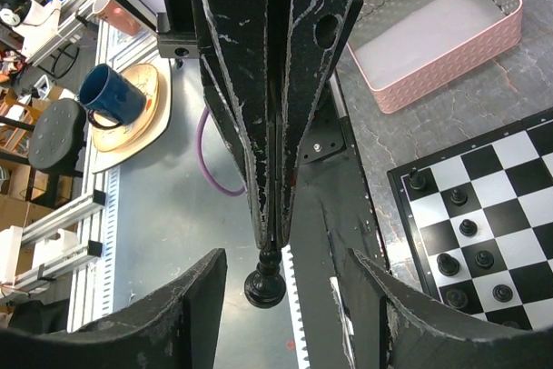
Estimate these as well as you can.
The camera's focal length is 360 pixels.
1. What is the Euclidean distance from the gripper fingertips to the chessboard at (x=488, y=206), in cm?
Estimated at 27.9 centimeters.
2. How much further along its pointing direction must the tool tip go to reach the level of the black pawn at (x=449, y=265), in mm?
Estimated 90 millimeters.
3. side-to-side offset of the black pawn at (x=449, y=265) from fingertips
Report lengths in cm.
It comes to 15.4 centimeters to the right.
